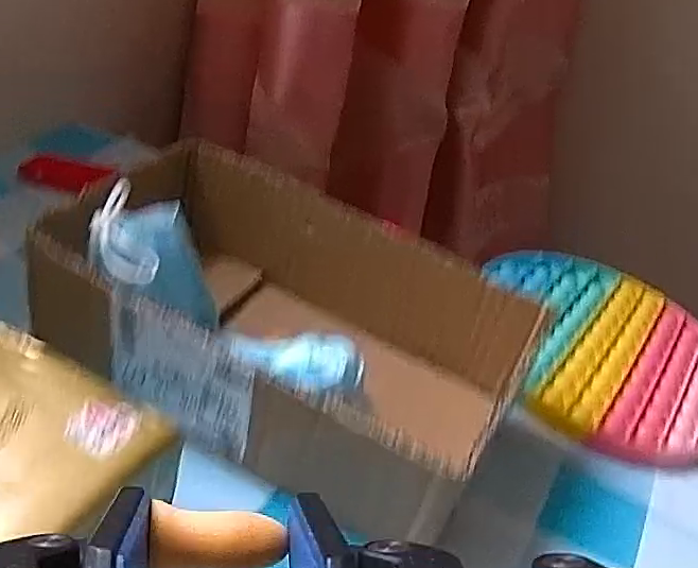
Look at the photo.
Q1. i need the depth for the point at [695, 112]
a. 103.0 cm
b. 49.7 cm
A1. a

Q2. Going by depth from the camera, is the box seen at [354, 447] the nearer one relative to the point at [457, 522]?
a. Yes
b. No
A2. a

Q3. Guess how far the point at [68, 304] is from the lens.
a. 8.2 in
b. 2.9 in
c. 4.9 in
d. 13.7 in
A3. d

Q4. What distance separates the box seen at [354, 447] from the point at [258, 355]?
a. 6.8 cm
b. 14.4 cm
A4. a

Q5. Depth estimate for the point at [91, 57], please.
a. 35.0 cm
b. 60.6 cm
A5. b

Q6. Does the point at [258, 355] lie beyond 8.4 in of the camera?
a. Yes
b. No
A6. a

